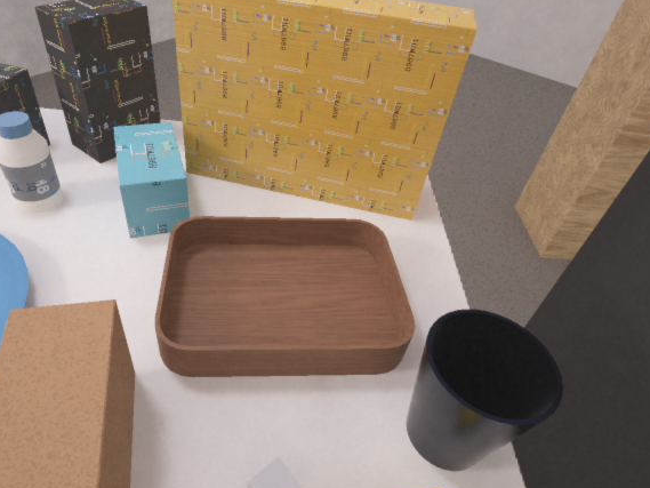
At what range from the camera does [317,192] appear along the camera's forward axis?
0.526 metres

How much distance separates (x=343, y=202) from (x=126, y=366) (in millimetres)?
305

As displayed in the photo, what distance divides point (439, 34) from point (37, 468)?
41.4cm

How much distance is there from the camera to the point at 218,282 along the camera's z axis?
417 millimetres

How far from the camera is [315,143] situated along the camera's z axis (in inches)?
19.07

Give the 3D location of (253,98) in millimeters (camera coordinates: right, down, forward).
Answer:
(-75, -149, 463)

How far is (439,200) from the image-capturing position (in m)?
2.065

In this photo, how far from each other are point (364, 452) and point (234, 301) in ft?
0.538

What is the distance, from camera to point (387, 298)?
16.89 inches

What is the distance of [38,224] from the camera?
44.3 cm

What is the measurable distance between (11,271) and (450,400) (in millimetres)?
368

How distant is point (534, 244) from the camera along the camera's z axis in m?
1.925

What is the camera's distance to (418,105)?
44.0 centimetres

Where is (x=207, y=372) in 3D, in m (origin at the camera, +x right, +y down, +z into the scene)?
(-0.091, 0.098, 0.344)

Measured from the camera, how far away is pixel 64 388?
235 mm

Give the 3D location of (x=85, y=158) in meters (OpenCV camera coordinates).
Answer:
(-0.296, -0.106, 0.536)
